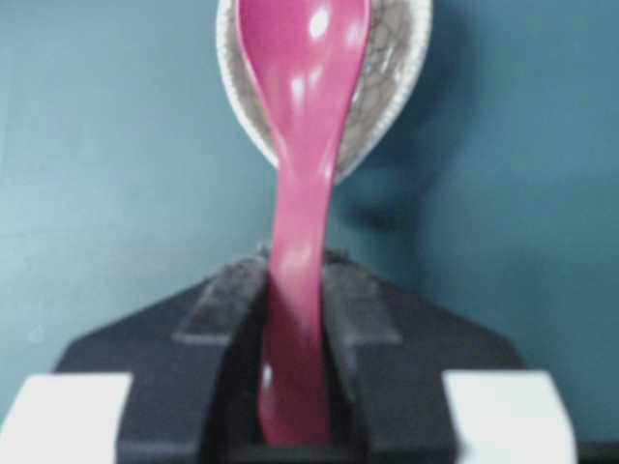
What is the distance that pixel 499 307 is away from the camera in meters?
0.18

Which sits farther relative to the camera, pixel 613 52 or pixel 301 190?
pixel 613 52

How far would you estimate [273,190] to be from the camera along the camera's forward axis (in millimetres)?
203

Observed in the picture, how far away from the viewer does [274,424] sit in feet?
0.50

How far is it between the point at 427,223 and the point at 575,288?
4.6 cm

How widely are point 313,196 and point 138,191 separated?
2.99 inches

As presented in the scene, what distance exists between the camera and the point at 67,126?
22.2 cm

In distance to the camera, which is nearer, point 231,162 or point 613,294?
point 613,294

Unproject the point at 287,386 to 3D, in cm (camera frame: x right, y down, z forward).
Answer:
(-0.4, 3.5, 15.3)

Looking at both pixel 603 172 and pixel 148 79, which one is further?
pixel 148 79

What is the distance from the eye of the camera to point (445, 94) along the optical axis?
0.666ft

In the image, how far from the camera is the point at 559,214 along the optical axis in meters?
0.19

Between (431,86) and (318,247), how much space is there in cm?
8.0

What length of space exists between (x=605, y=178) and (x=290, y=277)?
0.10 m

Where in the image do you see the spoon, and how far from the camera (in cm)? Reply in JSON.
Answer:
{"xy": [297, 194], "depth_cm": 16.3}

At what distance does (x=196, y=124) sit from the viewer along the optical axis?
21.4cm

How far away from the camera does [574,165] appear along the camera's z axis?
19.0 cm

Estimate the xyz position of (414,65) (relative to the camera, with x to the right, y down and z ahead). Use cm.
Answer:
(3.1, -5.0, 17.8)
